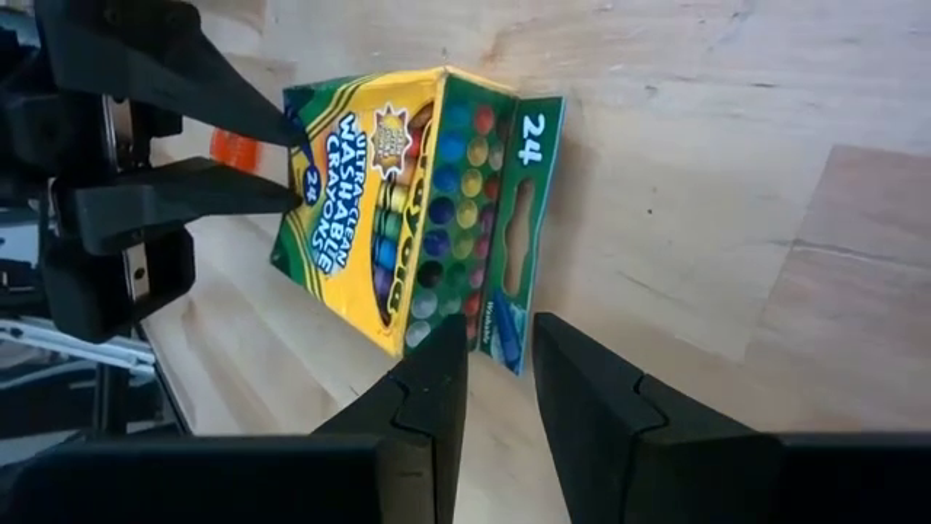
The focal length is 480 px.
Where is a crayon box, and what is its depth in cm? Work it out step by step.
Position in the image: (422, 165)
Edges: (390, 352), (427, 71)
Size in pixels = √((427 − 390)² + (352 − 71)²) = 283 px
Real size ≈ 7.2 cm
Distance from the camera = focal length × real size ÷ size in pixels = 480 × 7.2 ÷ 283 = 12.2 cm
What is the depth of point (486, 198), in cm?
12.3
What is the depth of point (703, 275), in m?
0.095
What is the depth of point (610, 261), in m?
0.110
